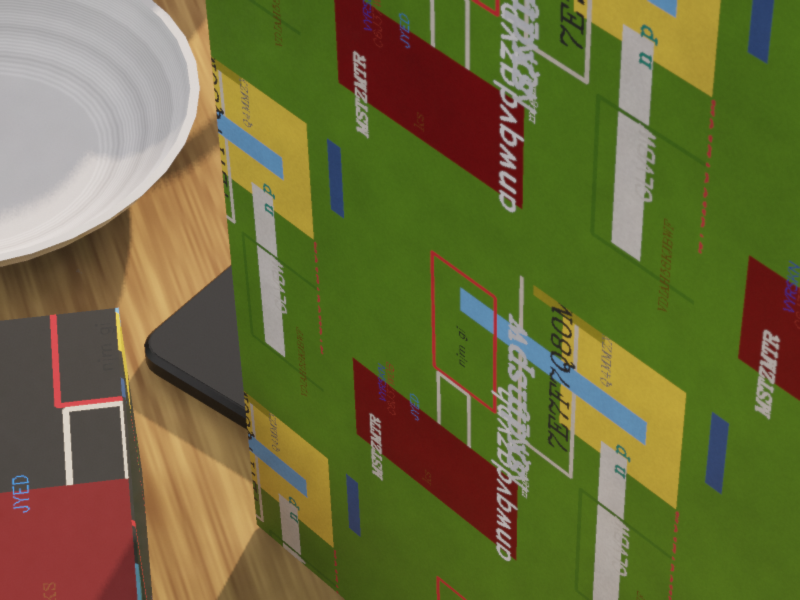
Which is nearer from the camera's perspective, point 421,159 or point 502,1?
point 502,1

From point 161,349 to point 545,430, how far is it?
220 mm

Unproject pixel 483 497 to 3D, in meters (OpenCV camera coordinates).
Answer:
(0.020, 0.048, 0.613)

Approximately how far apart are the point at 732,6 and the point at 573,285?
10.2cm

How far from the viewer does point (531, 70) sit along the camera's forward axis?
504 mm

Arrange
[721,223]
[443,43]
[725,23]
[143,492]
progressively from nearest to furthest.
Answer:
[725,23] → [721,223] → [443,43] → [143,492]

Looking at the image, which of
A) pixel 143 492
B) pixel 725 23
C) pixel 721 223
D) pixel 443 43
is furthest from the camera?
pixel 143 492

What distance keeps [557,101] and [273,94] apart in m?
0.11

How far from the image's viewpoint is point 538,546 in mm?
605

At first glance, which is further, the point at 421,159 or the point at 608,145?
the point at 421,159

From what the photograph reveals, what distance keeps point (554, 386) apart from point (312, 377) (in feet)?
0.35

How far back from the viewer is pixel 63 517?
639 mm

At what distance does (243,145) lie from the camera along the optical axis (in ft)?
2.01

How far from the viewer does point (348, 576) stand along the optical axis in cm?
69.7

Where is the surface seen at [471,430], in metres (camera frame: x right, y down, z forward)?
(0.017, 0.031, 0.600)

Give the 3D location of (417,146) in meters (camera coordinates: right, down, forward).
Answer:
(0.004, -0.034, 0.552)

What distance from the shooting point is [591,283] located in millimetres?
528

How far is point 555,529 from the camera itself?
594mm

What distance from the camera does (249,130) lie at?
23.88 inches

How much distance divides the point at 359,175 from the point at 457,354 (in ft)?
0.16

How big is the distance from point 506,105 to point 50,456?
19.4 cm

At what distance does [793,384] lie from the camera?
19.37 inches
